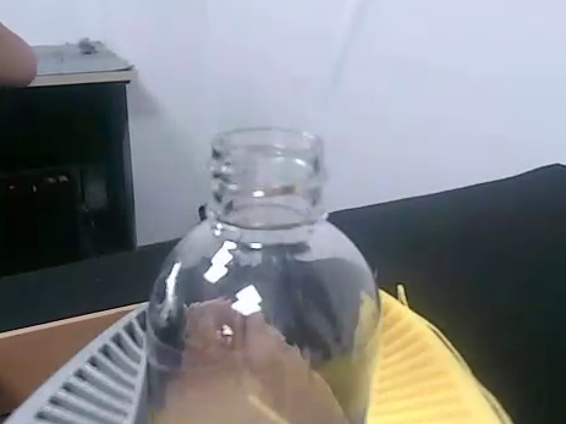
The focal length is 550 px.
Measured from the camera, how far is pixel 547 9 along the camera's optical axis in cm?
71.4

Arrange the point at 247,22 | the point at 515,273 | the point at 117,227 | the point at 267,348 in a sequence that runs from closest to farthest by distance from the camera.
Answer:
the point at 267,348, the point at 515,273, the point at 247,22, the point at 117,227

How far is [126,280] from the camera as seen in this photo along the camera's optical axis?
18.06 inches

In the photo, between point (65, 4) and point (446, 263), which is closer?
point (446, 263)

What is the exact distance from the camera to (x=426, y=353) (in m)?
0.10

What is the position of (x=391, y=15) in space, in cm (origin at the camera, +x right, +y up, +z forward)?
(18.7, 33.9, 96.4)

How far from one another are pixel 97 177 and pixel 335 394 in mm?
1852

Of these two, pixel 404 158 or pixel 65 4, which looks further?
pixel 65 4

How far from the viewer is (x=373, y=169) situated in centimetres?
108.4

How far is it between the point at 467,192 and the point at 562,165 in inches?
6.53

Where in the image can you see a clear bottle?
(260, 336)

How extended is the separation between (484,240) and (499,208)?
8.2cm

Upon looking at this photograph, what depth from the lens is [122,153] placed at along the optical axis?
1.79 m

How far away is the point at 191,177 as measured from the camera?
6.267ft

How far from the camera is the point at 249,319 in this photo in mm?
92

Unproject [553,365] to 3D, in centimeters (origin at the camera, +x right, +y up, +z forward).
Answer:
(18.2, -10.4, 38.7)

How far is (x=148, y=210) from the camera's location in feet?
6.34

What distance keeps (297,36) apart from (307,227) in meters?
1.21
